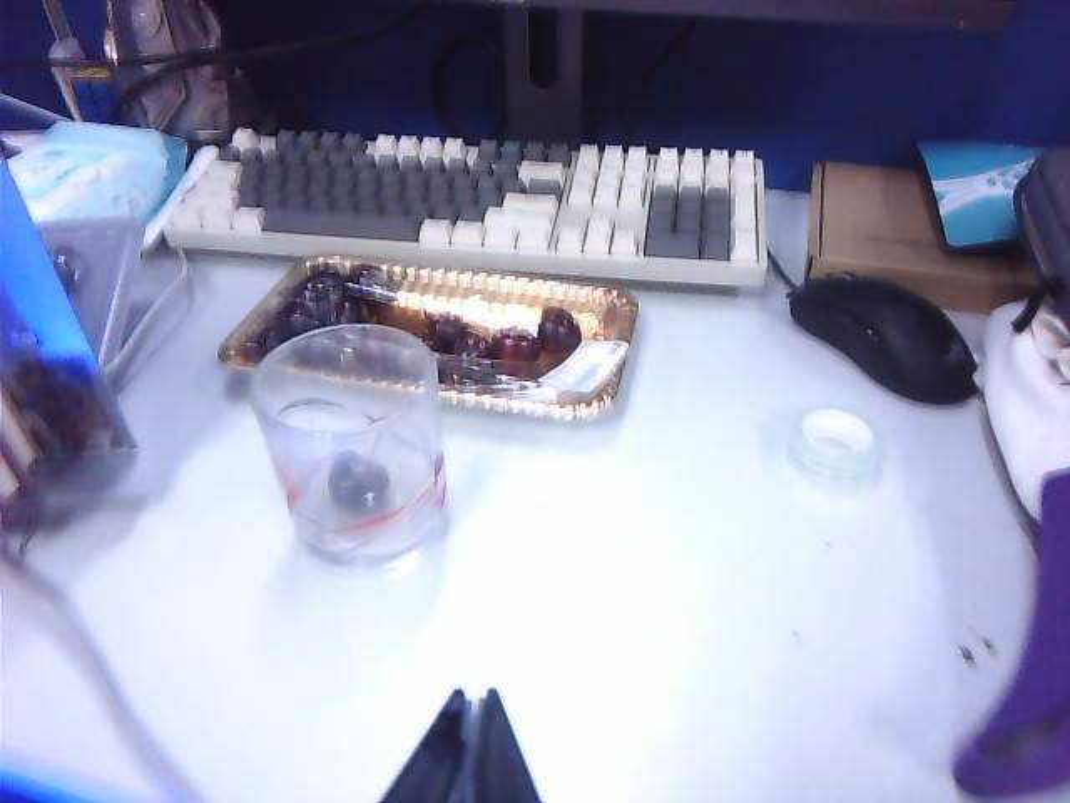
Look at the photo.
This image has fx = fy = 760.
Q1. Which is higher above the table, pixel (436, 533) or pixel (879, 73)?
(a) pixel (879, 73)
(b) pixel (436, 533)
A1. a

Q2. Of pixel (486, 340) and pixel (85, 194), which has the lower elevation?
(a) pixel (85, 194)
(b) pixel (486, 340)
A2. b

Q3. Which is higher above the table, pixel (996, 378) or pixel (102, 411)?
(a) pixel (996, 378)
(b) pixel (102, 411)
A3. b

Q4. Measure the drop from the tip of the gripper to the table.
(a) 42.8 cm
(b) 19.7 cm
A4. b

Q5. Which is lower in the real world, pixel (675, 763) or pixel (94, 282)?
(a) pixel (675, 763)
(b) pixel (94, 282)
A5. a

